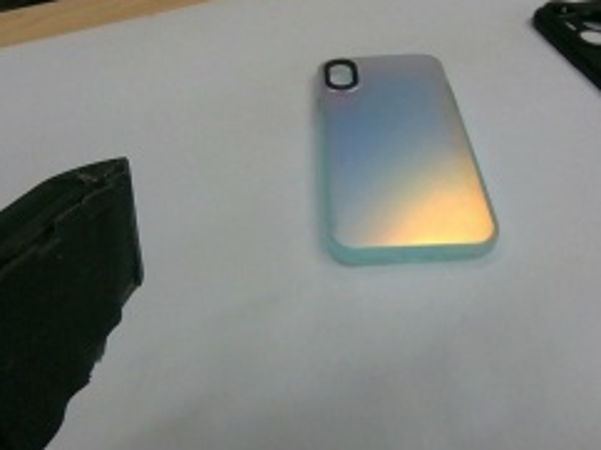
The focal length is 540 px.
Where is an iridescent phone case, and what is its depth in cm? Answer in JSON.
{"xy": [398, 160], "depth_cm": 26.5}
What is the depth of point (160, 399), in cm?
18.6
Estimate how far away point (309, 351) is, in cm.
20.0
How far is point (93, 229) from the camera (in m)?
0.075
